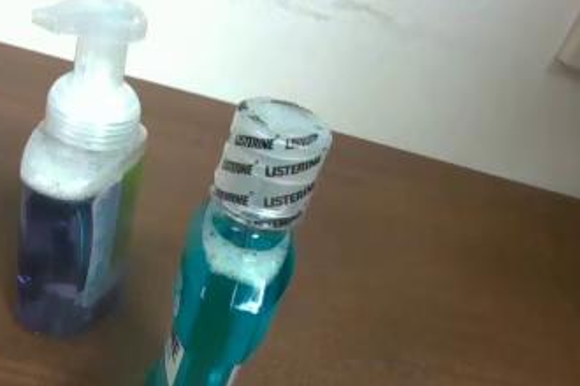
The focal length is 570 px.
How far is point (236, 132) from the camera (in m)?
0.18
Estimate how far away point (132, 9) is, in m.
0.25
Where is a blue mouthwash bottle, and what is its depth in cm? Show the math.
Location: (239, 253)
Opposite edges: (174, 287), (272, 316)
Apparent span = sqrt((272 - 174)^2 + (316 - 287)^2) = 102 px
True span ≈ 3.6 cm
Depth = focal length * true span / apparent span = 570 * 3.6 / 102 = 20.1 cm
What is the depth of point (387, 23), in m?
0.57
